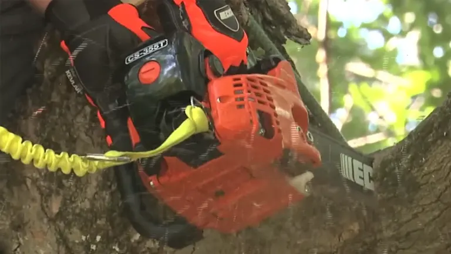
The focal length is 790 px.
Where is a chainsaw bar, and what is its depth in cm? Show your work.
Location: (342, 170)
Edge pixels: (309, 127), (372, 204)
Size in pixels = √((372 − 309)² + (204 − 127)²) = 99 px
Actual size ≈ 12.3 cm
Distance from the camera = focal length × actual size ÷ size in pixels = 790 × 12.3 ÷ 99 = 98.2 cm
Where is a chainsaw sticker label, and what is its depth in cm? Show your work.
Location: (145, 51)
Edge pixels: (125, 61), (167, 41)
Size in pixels = √((167 − 125)² + (61 − 41)²) = 47 px
Actual size ≈ 5.0 cm
Distance from the camera = focal length × actual size ÷ size in pixels = 790 × 5.0 ÷ 47 = 84.0 cm
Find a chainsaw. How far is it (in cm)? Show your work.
Location: (229, 147)
Edge pixels: (130, 114), (373, 188)
Size in pixels = √((373 − 130)² + (188 − 114)²) = 254 px
Actual size ≈ 27.4 cm
Distance from the camera = focal length × actual size ÷ size in pixels = 790 × 27.4 ÷ 254 = 85.2 cm
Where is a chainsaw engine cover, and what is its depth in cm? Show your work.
Location: (238, 154)
Edge pixels: (189, 221), (293, 73)
Size in pixels = √((293 − 189)² + (221 − 73)²) = 181 px
Actual size ≈ 19.4 cm
Distance from the camera = focal length × actual size ÷ size in pixels = 790 × 19.4 ÷ 181 = 84.7 cm
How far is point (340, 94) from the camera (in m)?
1.083
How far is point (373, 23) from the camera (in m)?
1.074
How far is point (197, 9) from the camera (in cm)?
88.9
